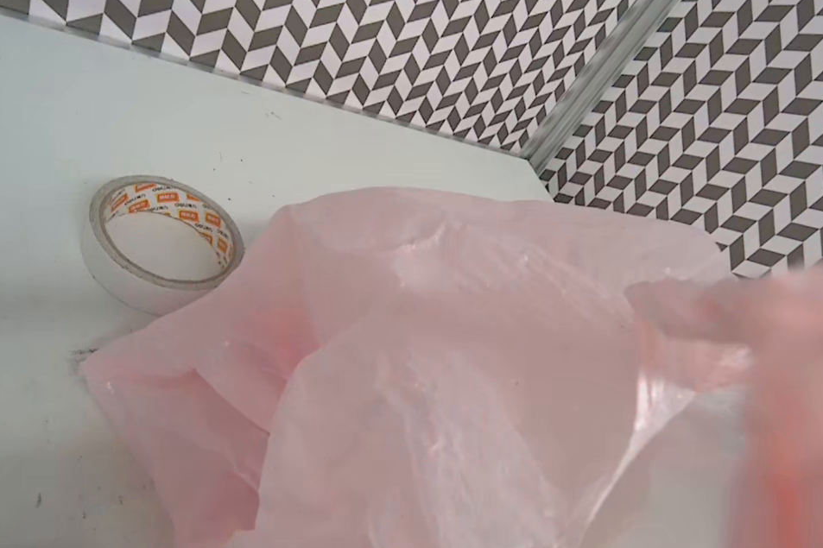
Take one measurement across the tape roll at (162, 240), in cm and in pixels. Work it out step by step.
Actual size ≈ 9.4 cm
Edge pixels: (100, 286), (206, 195)
Size in the image = √((206 − 100)² + (286 − 195)²) = 140 px
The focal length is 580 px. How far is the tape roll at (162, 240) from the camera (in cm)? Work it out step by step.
Depth = focal length × actual size / size in the image = 580 × 9.4 / 140 = 38.9 cm
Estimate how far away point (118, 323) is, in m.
0.337
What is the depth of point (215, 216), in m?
0.396
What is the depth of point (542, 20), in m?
0.676
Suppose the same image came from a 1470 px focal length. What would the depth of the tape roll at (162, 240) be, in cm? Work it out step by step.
Depth = focal length × actual size / size in the image = 1470 × 9.4 / 140 = 98.7 cm
